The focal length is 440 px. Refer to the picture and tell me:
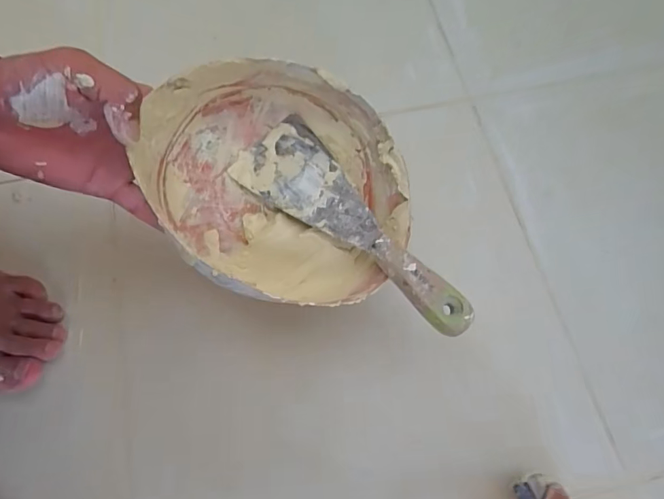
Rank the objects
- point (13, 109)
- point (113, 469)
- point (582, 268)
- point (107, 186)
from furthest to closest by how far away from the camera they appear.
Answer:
point (582, 268), point (113, 469), point (107, 186), point (13, 109)

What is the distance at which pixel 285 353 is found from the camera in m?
0.410

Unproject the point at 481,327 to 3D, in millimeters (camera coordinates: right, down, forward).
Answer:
(144, 75, 426)

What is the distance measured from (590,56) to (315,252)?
457mm

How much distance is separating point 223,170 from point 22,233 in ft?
0.840

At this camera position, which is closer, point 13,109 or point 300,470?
point 13,109

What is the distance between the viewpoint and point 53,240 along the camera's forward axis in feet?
1.439

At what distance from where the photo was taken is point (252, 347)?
1.349 ft

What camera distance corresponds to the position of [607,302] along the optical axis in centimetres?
43.6

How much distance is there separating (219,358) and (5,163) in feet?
0.744

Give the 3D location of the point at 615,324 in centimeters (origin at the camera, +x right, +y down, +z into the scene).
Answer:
(27.5, 7.3, 43.0)

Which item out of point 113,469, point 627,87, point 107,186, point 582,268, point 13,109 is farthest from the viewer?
point 627,87

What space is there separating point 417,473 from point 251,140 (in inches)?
11.92

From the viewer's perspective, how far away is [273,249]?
0.327 metres

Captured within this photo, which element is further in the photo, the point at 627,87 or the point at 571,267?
the point at 627,87

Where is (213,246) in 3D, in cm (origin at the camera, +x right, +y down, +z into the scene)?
(-8.6, -0.2, 32.1)

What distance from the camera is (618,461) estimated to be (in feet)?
1.260

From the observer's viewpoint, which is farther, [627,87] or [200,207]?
[627,87]

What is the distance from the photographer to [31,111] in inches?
9.91

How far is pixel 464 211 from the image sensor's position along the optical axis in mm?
457

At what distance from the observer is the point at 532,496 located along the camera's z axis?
315mm

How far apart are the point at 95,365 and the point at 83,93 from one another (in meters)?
0.248

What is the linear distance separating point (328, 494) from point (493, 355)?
0.639 feet
